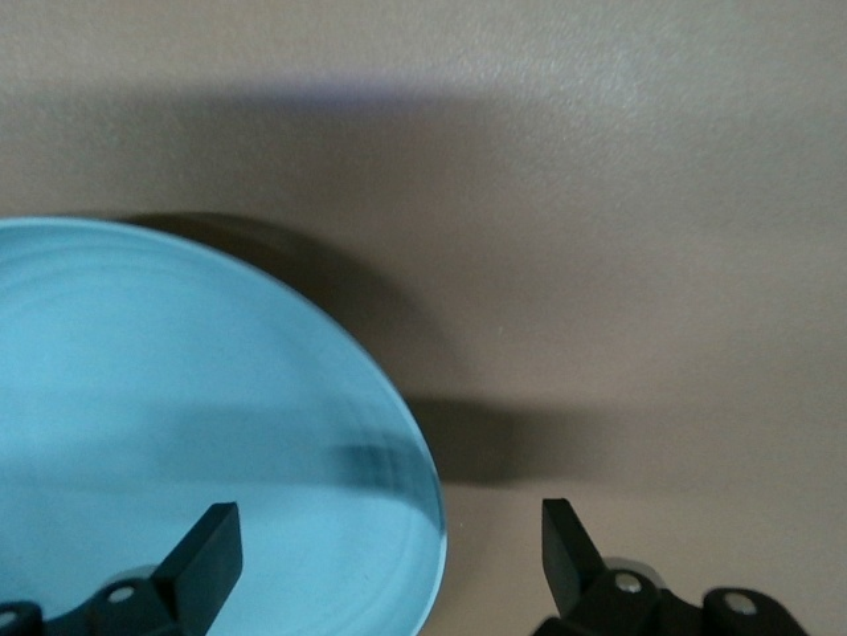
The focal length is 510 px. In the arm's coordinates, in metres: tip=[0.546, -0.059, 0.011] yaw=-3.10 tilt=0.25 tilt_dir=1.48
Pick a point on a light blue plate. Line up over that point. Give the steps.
Light blue plate: at (175, 384)
Where the gripper would land: (394, 497)
Error right in the image ~ -0.067 m
Error up in the image ~ 0.040 m
Image right, in the arm's axes = (cos(yaw), sin(yaw)) = (cos(-3.10), sin(-3.10)) = (-0.999, -0.042)
Image up, in the arm's axes = (-sin(yaw), cos(yaw)) = (0.042, -0.999)
Move = error right * image right + error up * image up = -0.067 * (-0.999, -0.042) + 0.040 * (0.042, -0.999) = (0.069, -0.037) m
New position = tip + move = (0.546, -0.059) + (0.069, -0.037) = (0.615, -0.096) m
Distance to move = sqrt(0.069**2 + (-0.037)**2) = 0.078 m
Lined up to begin with (within 0.02 m)? 0.078 >= 0.02, so no
